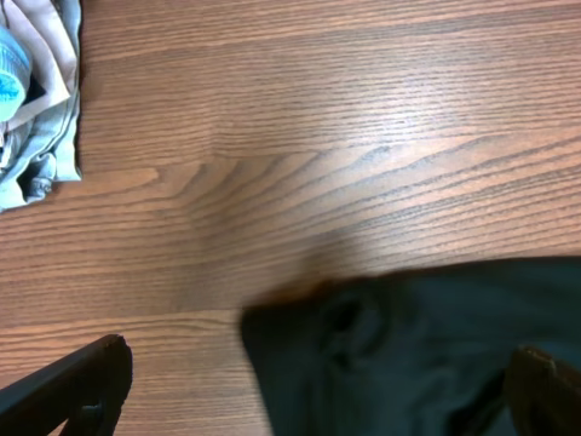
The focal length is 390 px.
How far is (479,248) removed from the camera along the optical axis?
312 millimetres

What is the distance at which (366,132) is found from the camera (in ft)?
1.014

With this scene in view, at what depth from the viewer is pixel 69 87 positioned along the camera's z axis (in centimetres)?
30.0

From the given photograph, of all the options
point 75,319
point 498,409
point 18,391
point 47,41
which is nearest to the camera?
point 18,391

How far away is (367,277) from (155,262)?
0.177 meters

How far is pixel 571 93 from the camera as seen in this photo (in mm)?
291

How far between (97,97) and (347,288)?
25.4 centimetres

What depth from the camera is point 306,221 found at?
0.322m

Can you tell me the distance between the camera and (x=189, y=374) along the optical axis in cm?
34.7

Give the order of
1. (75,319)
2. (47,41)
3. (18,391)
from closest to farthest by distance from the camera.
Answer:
1. (18,391)
2. (47,41)
3. (75,319)

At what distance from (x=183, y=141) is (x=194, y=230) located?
0.073 meters

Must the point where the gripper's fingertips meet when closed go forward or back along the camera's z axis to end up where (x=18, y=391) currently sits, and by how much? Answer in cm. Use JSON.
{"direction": "back", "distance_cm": 2.7}

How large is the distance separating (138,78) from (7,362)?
271 mm

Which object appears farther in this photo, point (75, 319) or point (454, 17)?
point (75, 319)

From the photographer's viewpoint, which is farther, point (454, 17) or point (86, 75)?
point (86, 75)

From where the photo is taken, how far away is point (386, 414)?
0.330 m

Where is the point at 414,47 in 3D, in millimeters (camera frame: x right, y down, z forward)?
(96, -132, 298)

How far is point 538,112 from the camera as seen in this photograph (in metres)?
0.295

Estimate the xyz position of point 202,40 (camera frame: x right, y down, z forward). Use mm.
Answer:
(-68, -138, 312)

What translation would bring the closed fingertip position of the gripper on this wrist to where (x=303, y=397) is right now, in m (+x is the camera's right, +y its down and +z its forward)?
(0.005, 0.120, 0.240)

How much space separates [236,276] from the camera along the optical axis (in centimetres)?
33.2

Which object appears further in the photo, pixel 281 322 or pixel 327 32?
pixel 281 322

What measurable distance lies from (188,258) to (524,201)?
0.280 m

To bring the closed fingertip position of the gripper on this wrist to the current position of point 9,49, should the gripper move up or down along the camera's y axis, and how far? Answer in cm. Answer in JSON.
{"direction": "up", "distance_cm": 12.8}

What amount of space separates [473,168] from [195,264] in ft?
0.790

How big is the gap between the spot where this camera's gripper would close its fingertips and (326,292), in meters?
0.236

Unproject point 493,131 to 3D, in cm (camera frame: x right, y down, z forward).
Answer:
(16.1, -6.9, 30.0)
